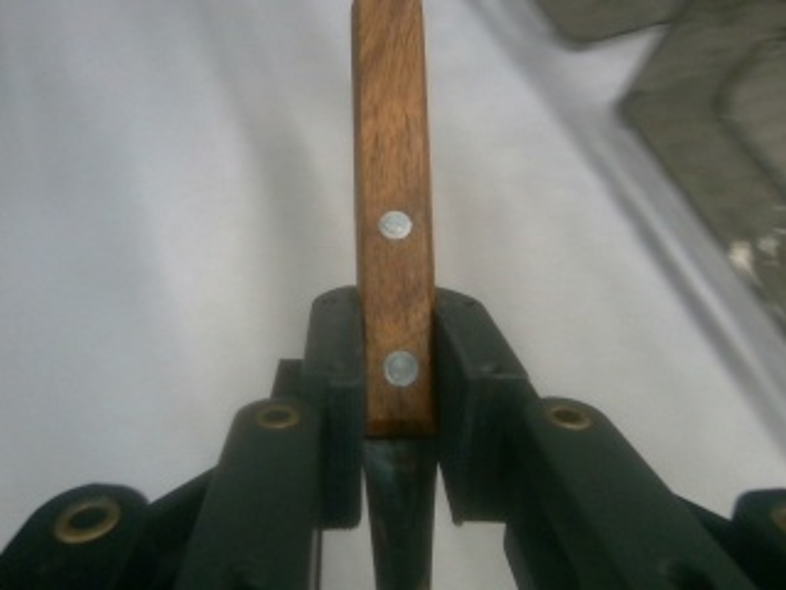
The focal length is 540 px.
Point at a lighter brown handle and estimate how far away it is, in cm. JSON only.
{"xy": [391, 129], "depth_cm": 8.8}
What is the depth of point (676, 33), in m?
0.17
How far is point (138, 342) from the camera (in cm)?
15.4
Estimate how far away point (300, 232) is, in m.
0.17
